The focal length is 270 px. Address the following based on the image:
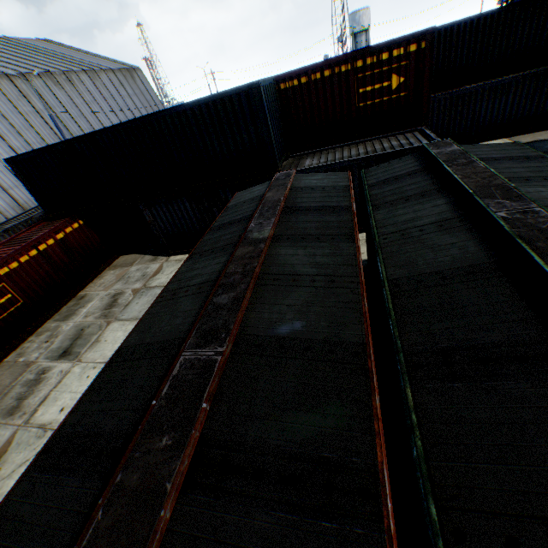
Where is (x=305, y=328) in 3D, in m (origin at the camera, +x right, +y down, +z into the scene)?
(0.35, 0.61, 3.07)

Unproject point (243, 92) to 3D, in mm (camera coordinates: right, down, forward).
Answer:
(-1002, -5997, 9031)

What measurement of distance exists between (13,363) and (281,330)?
12.2 meters

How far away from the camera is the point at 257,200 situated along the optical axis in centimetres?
664

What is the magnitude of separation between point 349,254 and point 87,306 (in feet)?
40.4

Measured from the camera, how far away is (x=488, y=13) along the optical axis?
14.0 m

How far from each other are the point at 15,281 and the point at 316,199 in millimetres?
12395

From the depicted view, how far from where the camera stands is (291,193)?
6.36 m

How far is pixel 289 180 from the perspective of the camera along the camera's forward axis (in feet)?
21.8

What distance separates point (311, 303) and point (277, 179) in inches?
178

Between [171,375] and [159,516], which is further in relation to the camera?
[171,375]

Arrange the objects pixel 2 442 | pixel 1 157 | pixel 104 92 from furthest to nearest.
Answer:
pixel 104 92
pixel 1 157
pixel 2 442

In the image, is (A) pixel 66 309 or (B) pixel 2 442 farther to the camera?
(A) pixel 66 309

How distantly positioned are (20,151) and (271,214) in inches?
1051

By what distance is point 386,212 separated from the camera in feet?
15.9

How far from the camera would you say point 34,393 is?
8.51 metres

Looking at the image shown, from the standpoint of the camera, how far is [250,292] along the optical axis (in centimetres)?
346

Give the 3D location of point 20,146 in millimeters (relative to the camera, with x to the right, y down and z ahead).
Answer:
(-19753, -9927, 21391)

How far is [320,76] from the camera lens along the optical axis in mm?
10523

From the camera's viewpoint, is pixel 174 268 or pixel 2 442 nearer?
pixel 2 442

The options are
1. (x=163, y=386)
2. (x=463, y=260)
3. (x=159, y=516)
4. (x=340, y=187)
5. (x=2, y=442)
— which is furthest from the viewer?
(x=2, y=442)

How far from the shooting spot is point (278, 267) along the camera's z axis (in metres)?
4.05

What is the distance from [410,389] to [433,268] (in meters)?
1.65
